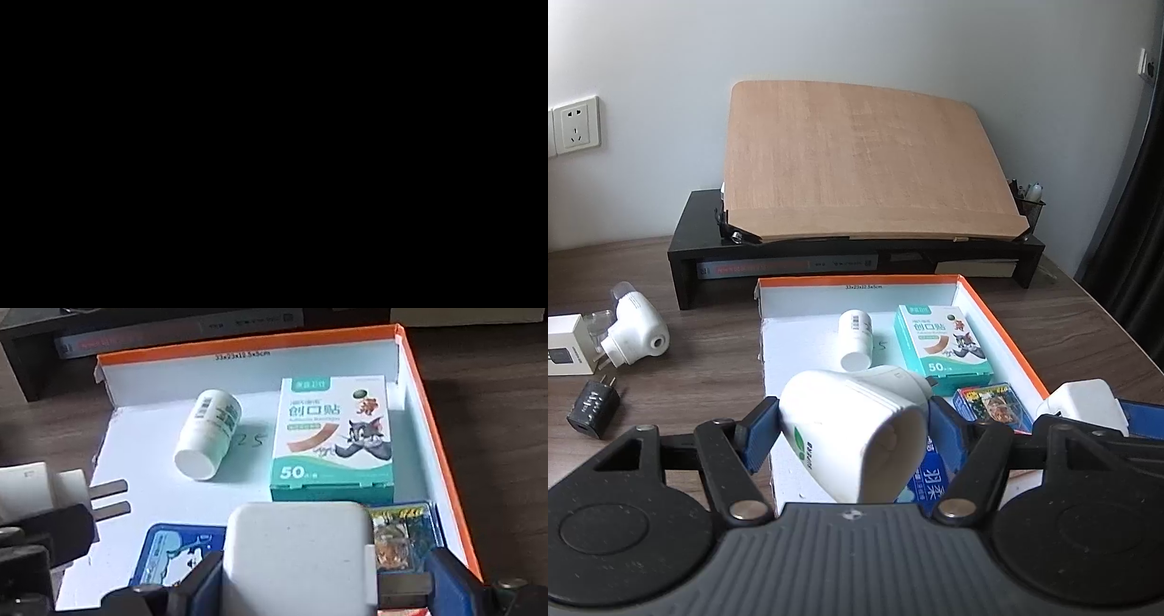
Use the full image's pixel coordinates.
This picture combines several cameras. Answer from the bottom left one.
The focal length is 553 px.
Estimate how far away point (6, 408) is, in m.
0.428
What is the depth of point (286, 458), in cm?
31.0
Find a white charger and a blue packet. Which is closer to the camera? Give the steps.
White charger: pixel (297, 588), depth ≈ 12.1 cm
Blue packet: pixel (175, 555), depth ≈ 26.3 cm
Compare the depths: 12.1 < 26.3
Answer: white charger
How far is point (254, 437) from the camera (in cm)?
37.1
